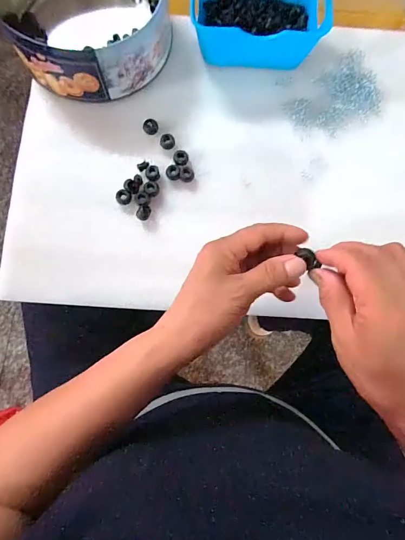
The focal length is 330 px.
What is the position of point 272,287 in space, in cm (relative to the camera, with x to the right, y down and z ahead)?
(5.3, 1.3, 25.2)

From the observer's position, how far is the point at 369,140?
0.404m

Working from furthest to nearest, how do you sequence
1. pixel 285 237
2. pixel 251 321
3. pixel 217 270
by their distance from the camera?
pixel 251 321 > pixel 285 237 > pixel 217 270

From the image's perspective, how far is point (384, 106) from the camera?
0.411 m

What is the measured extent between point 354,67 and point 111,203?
13.52 inches

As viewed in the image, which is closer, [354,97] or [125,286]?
[125,286]

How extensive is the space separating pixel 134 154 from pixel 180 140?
5.8 centimetres

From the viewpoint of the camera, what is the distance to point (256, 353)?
2.823ft

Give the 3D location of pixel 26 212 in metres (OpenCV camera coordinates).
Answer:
(-0.193, -0.063, 0.365)

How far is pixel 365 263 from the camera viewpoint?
22.3 cm

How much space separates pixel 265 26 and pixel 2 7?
0.294m

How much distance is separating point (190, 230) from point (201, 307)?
161 millimetres

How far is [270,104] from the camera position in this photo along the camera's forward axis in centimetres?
40.7

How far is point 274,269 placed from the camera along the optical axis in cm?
25.1

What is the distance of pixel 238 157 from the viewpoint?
39.7 cm

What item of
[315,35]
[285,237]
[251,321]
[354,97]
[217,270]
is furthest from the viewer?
[251,321]

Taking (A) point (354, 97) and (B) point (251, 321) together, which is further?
(B) point (251, 321)

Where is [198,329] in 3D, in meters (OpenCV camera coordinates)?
(-0.003, 0.043, 0.242)

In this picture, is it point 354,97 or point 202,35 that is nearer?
point 202,35

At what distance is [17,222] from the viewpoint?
0.363 meters

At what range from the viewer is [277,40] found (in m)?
0.363

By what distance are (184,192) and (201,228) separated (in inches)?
1.83

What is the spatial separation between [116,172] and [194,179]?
0.091 meters
